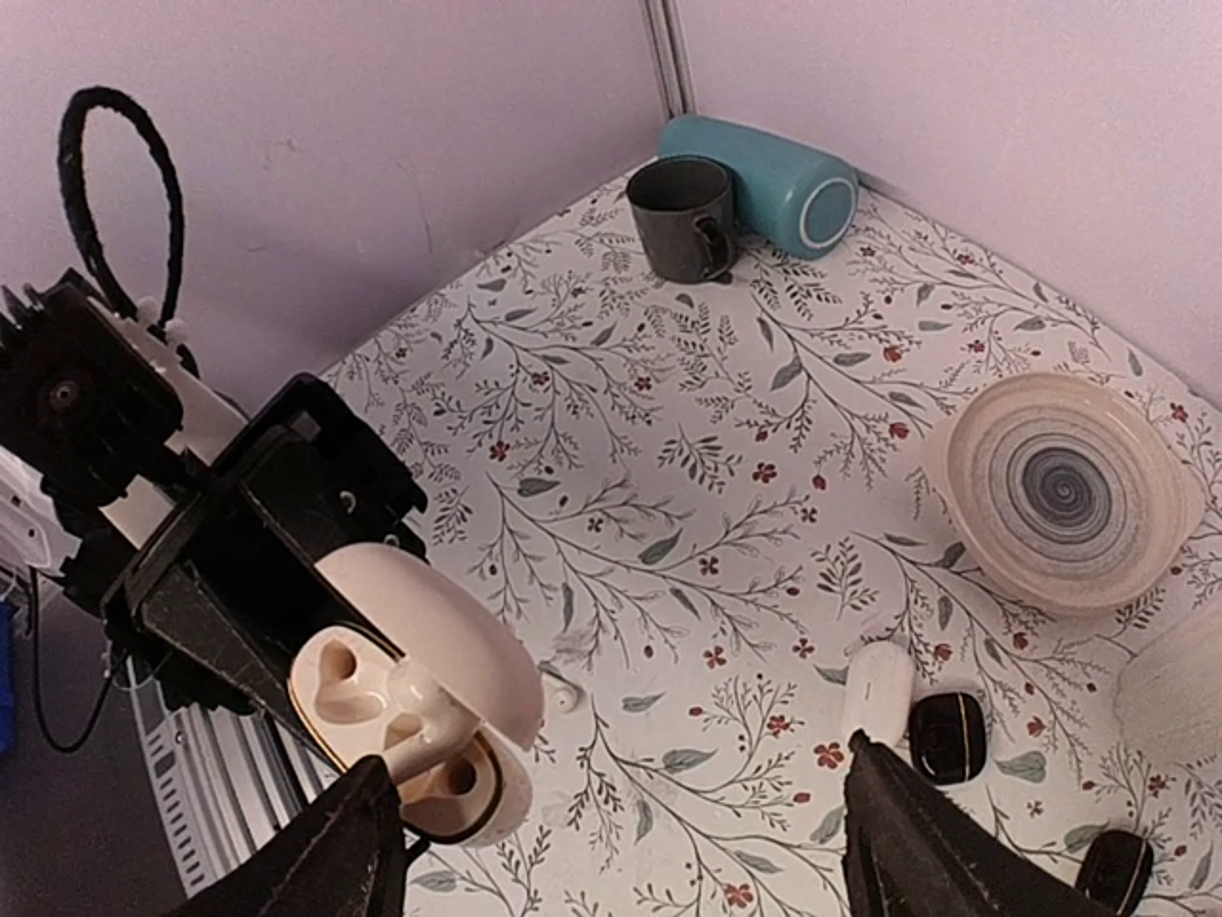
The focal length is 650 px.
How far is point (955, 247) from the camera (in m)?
0.530
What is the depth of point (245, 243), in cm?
55.8
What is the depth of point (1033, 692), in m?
0.319
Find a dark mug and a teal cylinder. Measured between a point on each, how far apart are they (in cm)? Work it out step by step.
Dark mug: pixel (701, 224), depth ≈ 50.1 cm
Teal cylinder: pixel (795, 191), depth ≈ 49.0 cm
Offset in the image plane ≈ 8.3 cm
Depth offset = 50.1 - 49.0 = 1.1 cm
Straight-line distance = √(offset in the image plane² + depth offset²) = √(8.3² + 1.1²) = 8.4 cm
